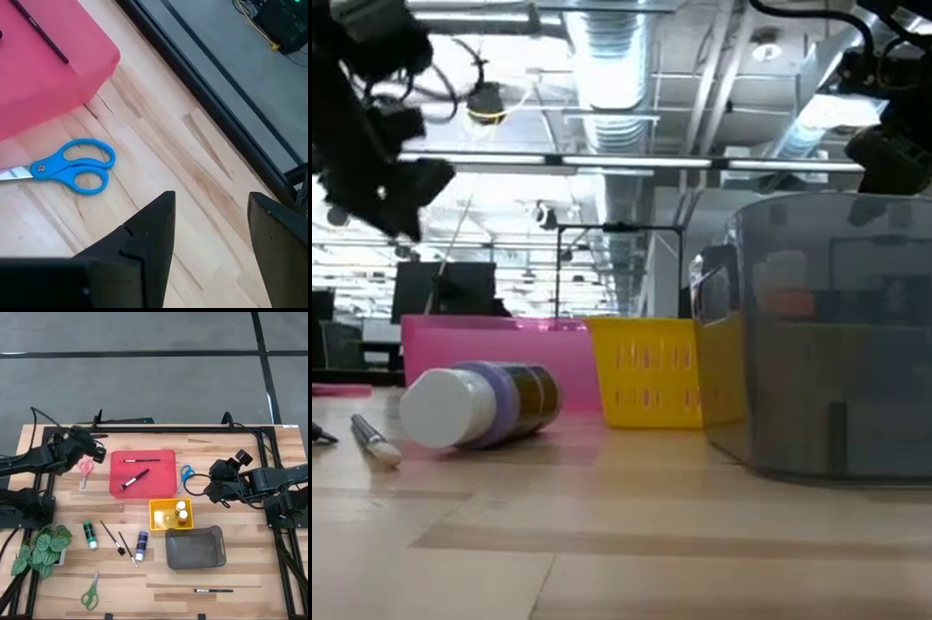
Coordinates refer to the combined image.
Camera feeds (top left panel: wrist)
The blue scissors at pixel (x=50, y=168) right of the gripper?

no

what depth is the blue scissors at pixel (x=50, y=168) at
Reply in plain English.

The blue scissors at pixel (x=50, y=168) appears at a camera distance of 9.8 in.

